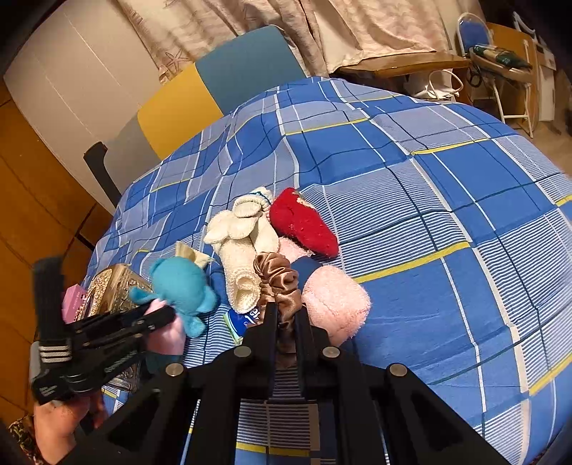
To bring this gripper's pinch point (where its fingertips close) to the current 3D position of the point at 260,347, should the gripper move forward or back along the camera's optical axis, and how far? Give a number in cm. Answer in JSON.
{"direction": "back", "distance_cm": 4.5}

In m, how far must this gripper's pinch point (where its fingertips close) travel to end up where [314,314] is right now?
0.036

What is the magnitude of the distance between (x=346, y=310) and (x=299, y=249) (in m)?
0.081

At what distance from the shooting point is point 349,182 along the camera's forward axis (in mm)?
270

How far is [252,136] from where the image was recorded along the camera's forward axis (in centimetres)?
46.5

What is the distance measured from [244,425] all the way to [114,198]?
4.854ft

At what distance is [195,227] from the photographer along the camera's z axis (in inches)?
15.29

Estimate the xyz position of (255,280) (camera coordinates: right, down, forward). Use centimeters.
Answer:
(-2.3, 2.5, 17.5)

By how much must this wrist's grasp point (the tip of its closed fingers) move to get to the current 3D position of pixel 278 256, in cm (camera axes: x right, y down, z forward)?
(-0.5, -3.2, 0.7)

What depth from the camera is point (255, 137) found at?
45.6 centimetres

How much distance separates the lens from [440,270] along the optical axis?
15.9cm

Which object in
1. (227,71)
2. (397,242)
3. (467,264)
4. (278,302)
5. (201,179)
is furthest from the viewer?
(227,71)

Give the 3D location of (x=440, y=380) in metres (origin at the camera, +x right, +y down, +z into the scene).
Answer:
(0.116, 0.096, 0.110)

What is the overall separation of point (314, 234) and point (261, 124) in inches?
14.41

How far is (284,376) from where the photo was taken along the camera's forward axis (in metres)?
0.169

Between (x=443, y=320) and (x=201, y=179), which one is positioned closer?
(x=443, y=320)

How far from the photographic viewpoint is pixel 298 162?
1.159 ft

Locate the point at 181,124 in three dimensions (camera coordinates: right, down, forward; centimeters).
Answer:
(-45.0, -55.3, 77.8)

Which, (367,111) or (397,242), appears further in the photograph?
(367,111)

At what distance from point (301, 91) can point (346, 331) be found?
0.617 meters

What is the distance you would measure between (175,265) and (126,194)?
2.628 feet

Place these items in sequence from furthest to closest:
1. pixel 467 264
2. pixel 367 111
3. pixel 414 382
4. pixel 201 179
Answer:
pixel 201 179 > pixel 367 111 > pixel 467 264 > pixel 414 382

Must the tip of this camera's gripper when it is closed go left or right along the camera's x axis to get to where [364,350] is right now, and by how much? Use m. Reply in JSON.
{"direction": "right", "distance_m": 0.064}

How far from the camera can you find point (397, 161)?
0.255m

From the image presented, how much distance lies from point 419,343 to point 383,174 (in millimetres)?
209

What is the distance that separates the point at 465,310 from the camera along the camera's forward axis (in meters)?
0.129

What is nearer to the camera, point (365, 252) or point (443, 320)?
point (443, 320)
